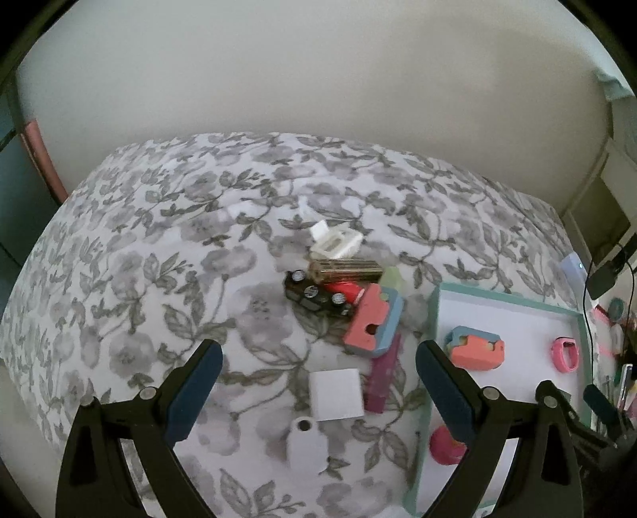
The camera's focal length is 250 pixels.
(1) For this image, determine the depth of the white adapter @ x=337, y=241.
[A] 26 centimeters
[B] 9 centimeters
[C] 5 centimeters
[D] 15 centimeters
Solution: A
(2) Say which is nearer to the lens: the white plug @ x=307, y=442 or the tray @ x=510, y=301.
[A] the tray
[B] the white plug
Solution: B
(3) At what distance from the camera does the surface at x=307, y=381 appear?
[A] 34 centimeters
[B] 21 centimeters
[C] 57 centimeters
Solution: B
(4) Which has the lower depth value, the gold box @ x=346, y=269 or the magenta stick @ x=382, y=379?
[A] the gold box
[B] the magenta stick
Solution: B
(5) What distance separates the white cube @ x=337, y=395 from the camera?
[A] 9 centimeters
[B] 71 centimeters
[C] 35 centimeters
[D] 18 centimeters
Solution: D
(6) camera to the surface at x=321, y=349 distance pls
[A] 32 centimeters
[B] 22 centimeters
Solution: B
